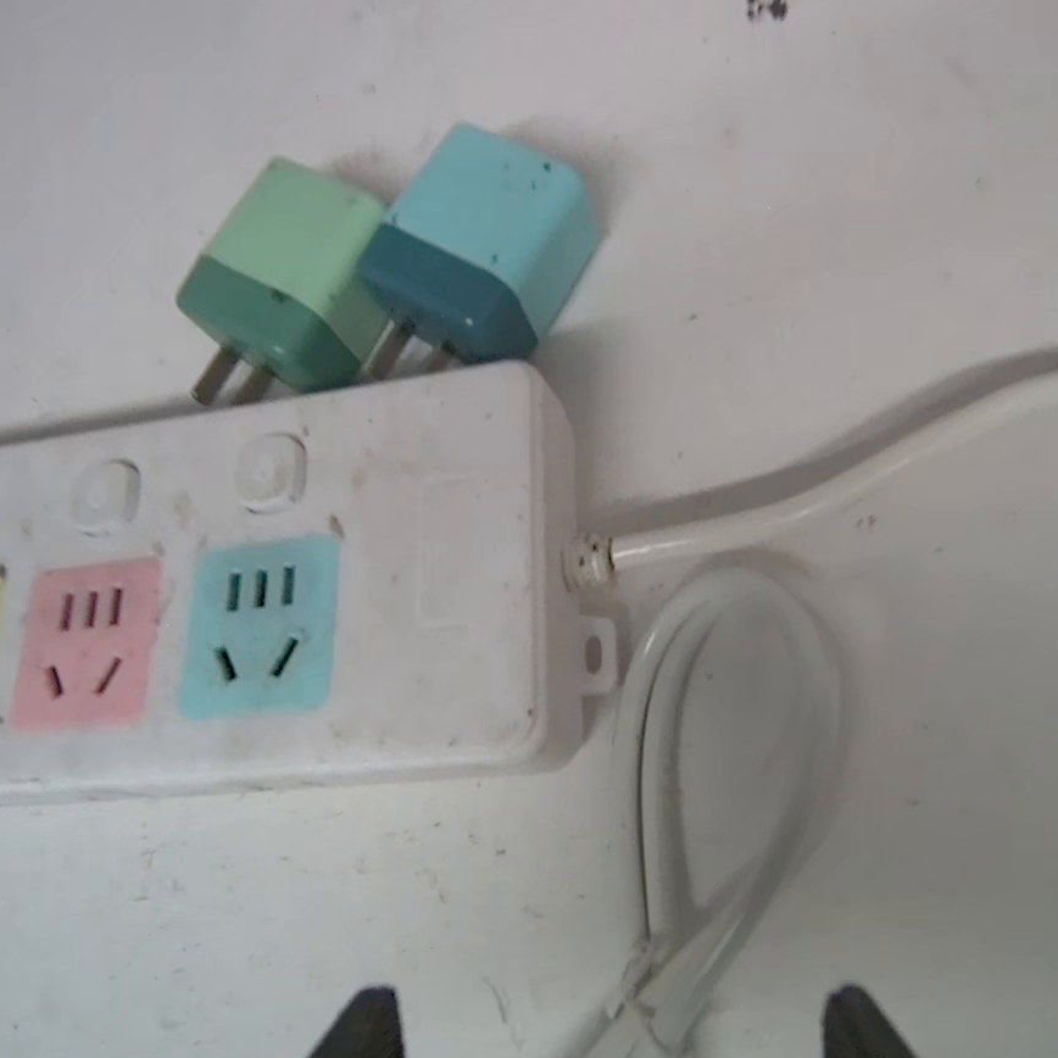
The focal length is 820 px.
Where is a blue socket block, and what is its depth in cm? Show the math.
Position in the image: (262, 624)
Edges: (255, 712), (262, 544)
Size in pixels = √((262 - 255)² + (712 - 544)²) = 168 px
Real size ≈ 3.3 cm
Distance from the camera = focal length · real size / size in pixels = 820 · 3.3 / 168 = 16.1 cm
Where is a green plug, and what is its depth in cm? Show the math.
Position in the image: (278, 294)
Edges: (184, 282), (359, 280)
Size in pixels = √((359 - 184)² + (282 - 280)²) = 175 px
Real size ≈ 4.4 cm
Distance from the camera = focal length · real size / size in pixels = 820 · 4.4 / 175 = 20.6 cm
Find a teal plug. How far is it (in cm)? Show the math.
Position in the image: (482, 249)
Edges: (403, 195), (568, 296)
Size in pixels = √((568 - 403)² + (296 - 195)²) = 193 px
Real size ≈ 4.5 cm
Distance from the camera = focal length · real size / size in pixels = 820 · 4.5 / 193 = 19.1 cm
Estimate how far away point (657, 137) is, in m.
0.217
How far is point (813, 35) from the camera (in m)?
0.214
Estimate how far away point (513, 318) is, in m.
0.191
